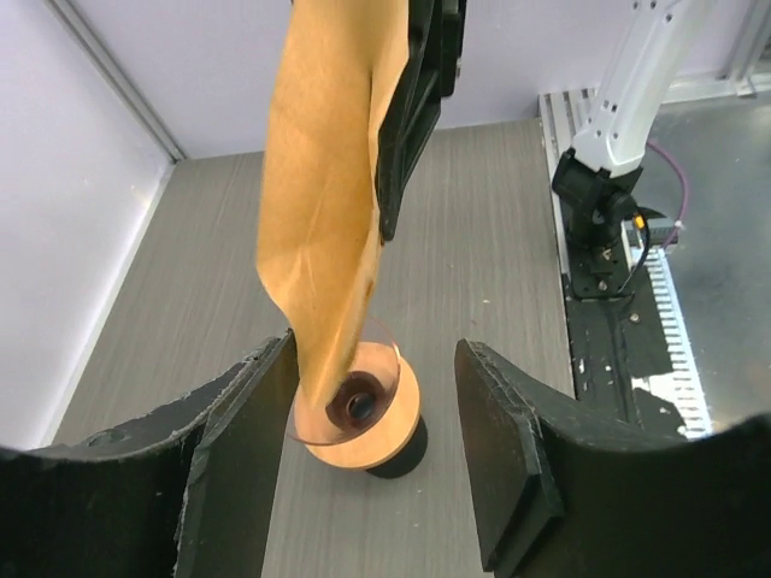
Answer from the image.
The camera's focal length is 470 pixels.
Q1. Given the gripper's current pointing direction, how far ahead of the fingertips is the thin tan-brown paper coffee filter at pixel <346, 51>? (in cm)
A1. 8.0cm

